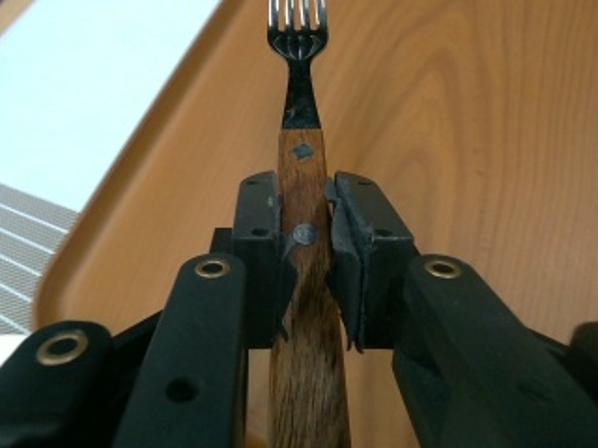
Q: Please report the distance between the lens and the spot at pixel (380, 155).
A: 0.186 m
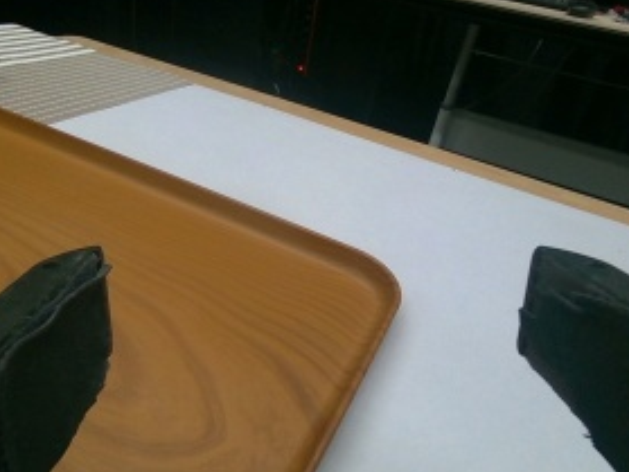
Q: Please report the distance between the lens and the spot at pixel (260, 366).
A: 0.204 m
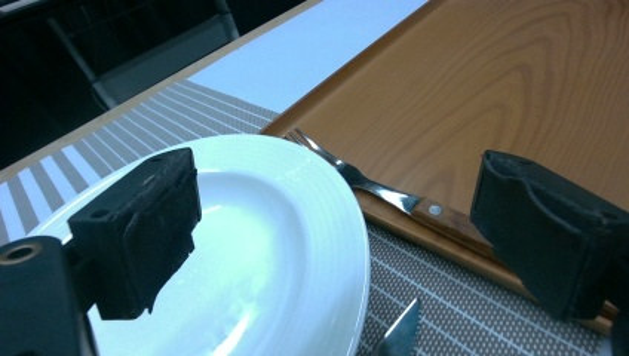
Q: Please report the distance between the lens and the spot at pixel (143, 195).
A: 0.073 m
